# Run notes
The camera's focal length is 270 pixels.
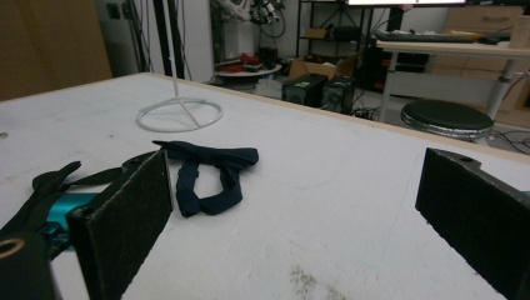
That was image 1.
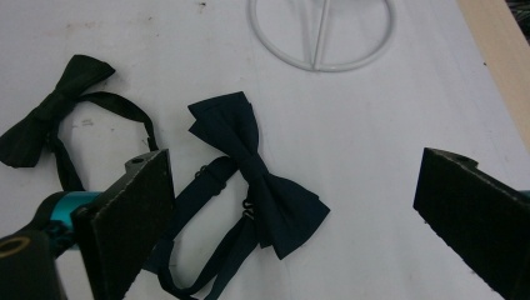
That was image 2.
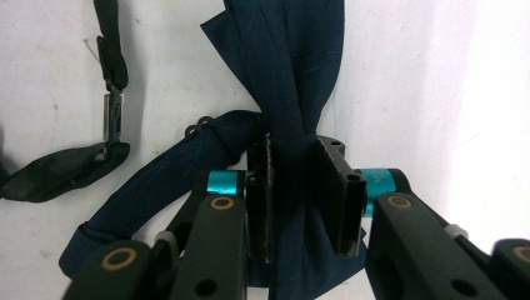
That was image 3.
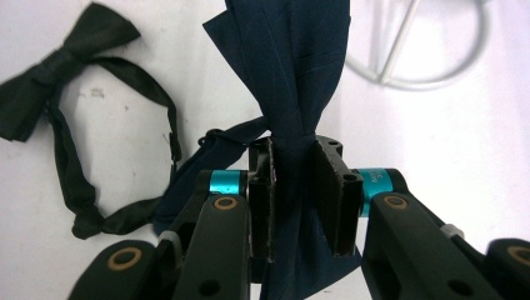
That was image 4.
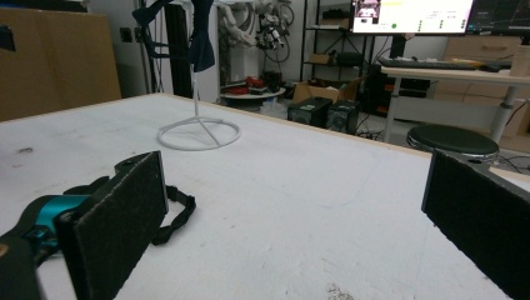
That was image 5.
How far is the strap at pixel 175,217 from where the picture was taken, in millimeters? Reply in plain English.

About 259mm.

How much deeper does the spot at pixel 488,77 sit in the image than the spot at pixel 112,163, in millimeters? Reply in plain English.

Roughly 785mm.

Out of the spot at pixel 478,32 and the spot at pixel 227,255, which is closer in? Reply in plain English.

the spot at pixel 227,255

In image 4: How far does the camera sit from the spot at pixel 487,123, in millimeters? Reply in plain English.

195mm.

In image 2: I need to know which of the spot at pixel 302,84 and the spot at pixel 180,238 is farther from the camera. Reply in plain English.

The spot at pixel 302,84 is the farther one.

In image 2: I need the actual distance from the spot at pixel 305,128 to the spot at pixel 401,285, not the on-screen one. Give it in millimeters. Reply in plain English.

~129mm

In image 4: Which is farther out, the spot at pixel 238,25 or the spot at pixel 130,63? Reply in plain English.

The spot at pixel 130,63, it's more distant.

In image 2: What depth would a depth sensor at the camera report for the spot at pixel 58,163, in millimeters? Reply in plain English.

Around 187mm.

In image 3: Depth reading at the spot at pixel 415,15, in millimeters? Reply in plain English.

112mm or so.

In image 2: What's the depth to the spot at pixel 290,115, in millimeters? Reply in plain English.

The camera is 219mm from the spot at pixel 290,115.

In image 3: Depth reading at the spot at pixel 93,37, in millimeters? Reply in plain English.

Looks like 102mm.

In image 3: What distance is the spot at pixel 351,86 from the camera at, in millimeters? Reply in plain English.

I'd say 111mm.

